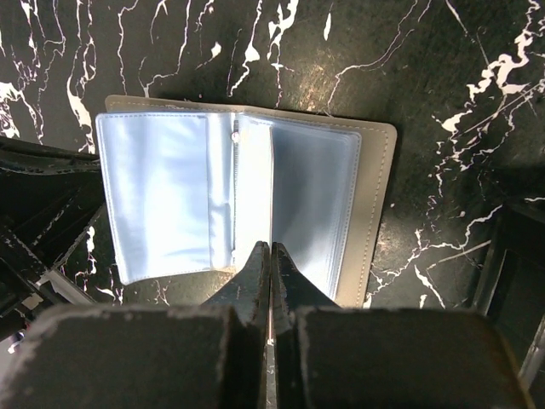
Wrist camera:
* **closer one (the spot at pixel (152,114), the spot at pixel (17,90)):** the spot at pixel (152,114)
* **the spot at pixel (157,141) distance to camera:** 171 mm
* **direct distance the spot at pixel (138,106)–the spot at pixel (17,90):** 124 mm
* **distance from camera to the spot at pixel (351,82):** 149 mm
* **the spot at pixel (138,106) z distance from camera:** 206 mm
* **the spot at pixel (106,142) z-depth:** 161 mm
